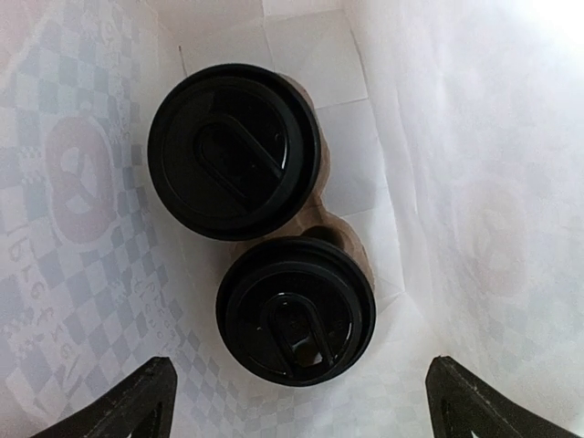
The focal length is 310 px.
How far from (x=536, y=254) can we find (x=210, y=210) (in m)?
0.146

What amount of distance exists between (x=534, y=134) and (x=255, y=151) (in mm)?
117

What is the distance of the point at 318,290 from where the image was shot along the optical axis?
0.499 ft

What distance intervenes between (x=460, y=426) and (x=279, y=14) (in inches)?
11.79

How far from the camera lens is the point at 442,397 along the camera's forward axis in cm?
8.5

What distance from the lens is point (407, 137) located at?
0.203m

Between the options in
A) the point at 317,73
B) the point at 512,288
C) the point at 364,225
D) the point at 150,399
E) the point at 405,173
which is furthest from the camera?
the point at 364,225

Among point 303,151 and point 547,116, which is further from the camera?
point 303,151

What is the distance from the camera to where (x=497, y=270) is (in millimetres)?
126

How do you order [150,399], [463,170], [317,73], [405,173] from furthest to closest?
[317,73] > [405,173] > [463,170] > [150,399]

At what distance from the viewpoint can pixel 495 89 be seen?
3.96 inches

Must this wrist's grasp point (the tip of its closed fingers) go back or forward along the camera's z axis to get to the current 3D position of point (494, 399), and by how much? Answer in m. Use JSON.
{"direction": "back", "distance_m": 0.032}

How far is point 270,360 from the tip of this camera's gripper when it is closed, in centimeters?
7.2

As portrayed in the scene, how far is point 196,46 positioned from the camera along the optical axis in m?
0.231

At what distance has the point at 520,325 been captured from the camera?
0.108m

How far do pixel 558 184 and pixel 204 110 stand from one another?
0.492 feet

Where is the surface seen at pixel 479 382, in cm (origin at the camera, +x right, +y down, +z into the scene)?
(5.2, 4.7, 6.9)

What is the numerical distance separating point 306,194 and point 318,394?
5.28 inches

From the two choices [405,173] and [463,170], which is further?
[405,173]

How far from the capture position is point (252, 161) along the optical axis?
13.7 centimetres

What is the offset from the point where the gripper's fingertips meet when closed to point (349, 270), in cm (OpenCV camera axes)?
(2.5, -2.8, 6.1)

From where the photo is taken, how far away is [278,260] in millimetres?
151

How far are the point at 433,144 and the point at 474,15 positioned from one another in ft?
0.281

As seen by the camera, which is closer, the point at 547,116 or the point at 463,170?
the point at 547,116

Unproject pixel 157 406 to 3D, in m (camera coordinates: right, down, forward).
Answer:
(-0.046, 0.063, 0.082)

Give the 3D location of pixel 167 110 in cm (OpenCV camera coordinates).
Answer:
(-6.0, -5.0, 13.1)

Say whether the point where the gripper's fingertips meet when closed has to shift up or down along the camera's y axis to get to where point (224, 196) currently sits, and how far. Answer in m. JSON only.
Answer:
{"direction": "up", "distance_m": 0.064}
